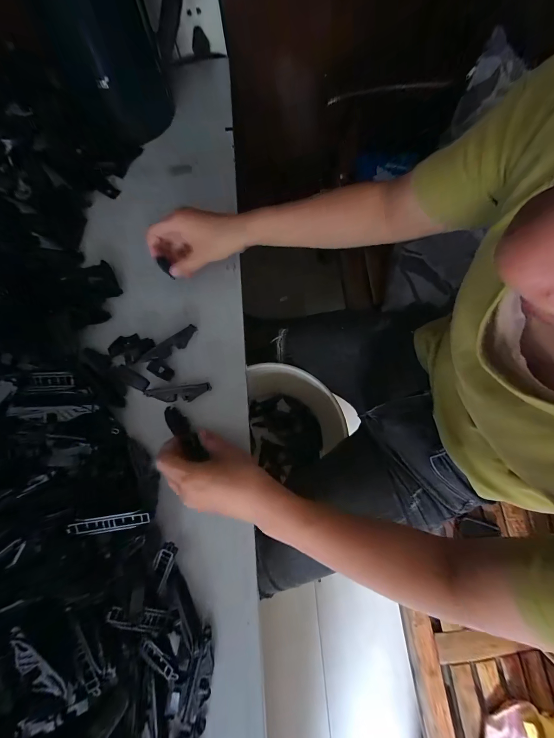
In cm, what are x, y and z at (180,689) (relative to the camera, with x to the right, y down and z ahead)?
(-9.3, 31.1, 28.2)

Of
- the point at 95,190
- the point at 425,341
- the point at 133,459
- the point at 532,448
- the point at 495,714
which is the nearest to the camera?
the point at 532,448

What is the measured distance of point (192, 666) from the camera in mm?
287

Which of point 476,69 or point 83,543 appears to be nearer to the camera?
point 83,543

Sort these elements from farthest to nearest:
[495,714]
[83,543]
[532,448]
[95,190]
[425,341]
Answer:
[495,714] > [95,190] > [425,341] > [83,543] > [532,448]

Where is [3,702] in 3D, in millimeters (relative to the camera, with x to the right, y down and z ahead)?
(-233, 285, 248)

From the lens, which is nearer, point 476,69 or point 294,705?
point 476,69

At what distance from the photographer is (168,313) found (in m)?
0.397

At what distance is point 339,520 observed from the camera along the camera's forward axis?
28.8 cm

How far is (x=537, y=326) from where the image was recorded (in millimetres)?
216

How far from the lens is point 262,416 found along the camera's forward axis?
88.5cm

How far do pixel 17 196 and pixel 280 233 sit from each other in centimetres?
36.0

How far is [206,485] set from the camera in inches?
11.15

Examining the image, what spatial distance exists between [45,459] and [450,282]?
0.634m

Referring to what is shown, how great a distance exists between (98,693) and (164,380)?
0.303 metres

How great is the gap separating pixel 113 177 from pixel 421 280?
0.546m

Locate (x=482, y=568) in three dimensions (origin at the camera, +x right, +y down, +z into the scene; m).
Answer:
(0.162, 0.157, 0.230)

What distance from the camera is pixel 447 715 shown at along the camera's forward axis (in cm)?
49.3

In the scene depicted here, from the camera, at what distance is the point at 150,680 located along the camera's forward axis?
0.924 ft

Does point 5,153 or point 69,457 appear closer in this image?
point 69,457

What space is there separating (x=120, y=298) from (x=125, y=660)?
40.8 cm

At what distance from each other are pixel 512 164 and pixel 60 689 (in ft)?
1.877

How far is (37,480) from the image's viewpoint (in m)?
0.288
